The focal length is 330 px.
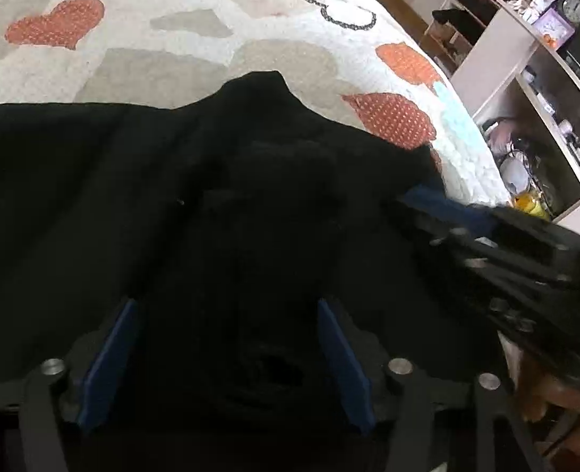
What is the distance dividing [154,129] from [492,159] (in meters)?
0.355

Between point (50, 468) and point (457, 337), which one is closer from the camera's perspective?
point (50, 468)

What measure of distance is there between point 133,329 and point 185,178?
0.225ft

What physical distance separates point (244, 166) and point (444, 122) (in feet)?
0.789

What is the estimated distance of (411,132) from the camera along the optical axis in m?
0.249

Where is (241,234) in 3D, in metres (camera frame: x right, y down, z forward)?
(-0.020, -0.001, 0.132)

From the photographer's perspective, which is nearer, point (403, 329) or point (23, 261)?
point (23, 261)

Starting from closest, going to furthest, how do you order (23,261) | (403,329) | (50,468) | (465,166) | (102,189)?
1. (50,468)
2. (23,261)
3. (102,189)
4. (403,329)
5. (465,166)

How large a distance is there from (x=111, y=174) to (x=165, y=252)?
0.139ft

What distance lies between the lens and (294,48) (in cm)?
24.4

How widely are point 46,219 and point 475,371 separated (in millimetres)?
226

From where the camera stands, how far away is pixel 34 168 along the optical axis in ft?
0.335

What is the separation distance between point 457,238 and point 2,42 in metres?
0.336

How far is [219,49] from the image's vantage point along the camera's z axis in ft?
0.708

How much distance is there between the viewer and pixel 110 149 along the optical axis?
127 millimetres

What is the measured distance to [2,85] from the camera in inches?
5.31

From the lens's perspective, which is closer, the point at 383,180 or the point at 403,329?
the point at 403,329

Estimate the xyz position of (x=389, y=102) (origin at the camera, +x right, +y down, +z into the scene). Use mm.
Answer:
(88, -109, 255)

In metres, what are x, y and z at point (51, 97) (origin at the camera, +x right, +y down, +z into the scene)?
(-0.141, -0.084, 0.147)

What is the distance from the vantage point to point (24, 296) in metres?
0.091

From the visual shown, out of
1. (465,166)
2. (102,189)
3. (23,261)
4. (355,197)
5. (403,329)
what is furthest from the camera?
(465,166)

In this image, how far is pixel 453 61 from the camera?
1.708 metres

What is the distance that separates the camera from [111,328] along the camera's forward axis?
3.34 inches
